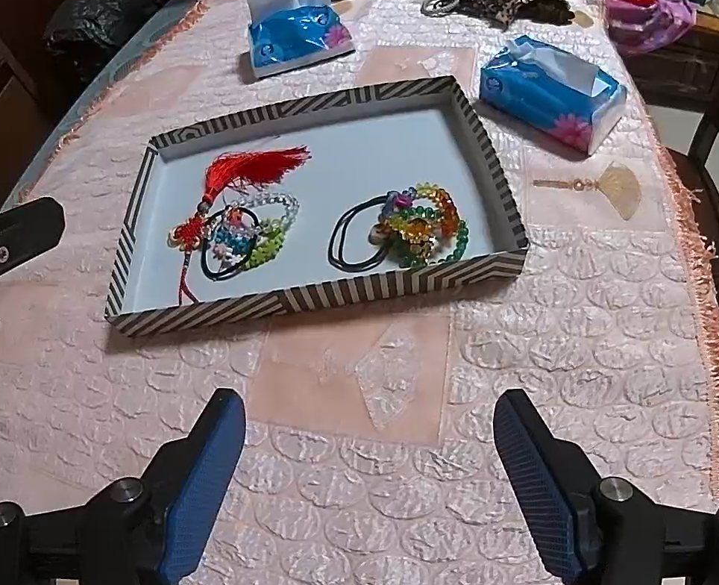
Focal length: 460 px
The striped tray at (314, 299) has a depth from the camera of 33.2cm.
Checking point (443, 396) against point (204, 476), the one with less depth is point (204, 476).
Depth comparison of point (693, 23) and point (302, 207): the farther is point (693, 23).
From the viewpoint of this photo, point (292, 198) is 40.7cm away.
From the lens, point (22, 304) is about 39.6cm away.
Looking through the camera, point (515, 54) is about 41.1cm away.
